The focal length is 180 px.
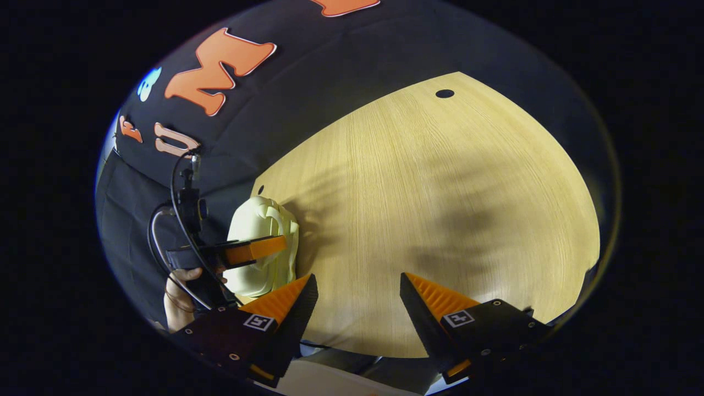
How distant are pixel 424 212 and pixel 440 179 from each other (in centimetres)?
7.8

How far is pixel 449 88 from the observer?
0.355 meters

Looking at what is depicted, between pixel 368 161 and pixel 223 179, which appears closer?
pixel 368 161

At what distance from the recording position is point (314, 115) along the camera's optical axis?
53.7 cm

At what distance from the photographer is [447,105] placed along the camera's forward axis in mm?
341

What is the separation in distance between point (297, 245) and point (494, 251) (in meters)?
0.409

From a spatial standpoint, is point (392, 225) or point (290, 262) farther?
point (290, 262)

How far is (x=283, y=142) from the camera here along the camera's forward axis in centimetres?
64.9

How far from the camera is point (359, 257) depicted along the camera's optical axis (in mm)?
333

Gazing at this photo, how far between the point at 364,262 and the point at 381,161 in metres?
0.254

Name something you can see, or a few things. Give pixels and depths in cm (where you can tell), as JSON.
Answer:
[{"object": "suitcase", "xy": [269, 220]}, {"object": "cable", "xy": [181, 224]}, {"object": "table", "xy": [440, 192], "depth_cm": 28.8}]

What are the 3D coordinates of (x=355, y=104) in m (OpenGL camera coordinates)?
(0.010, 0.375, -0.513)

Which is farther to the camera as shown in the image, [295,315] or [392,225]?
[392,225]

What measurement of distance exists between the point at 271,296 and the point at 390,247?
0.240m

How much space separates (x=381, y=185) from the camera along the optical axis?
372 millimetres

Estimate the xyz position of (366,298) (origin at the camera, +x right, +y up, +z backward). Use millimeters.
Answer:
(26, -199, -284)

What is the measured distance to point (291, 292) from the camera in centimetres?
11.2

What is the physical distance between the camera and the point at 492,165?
23.9 centimetres
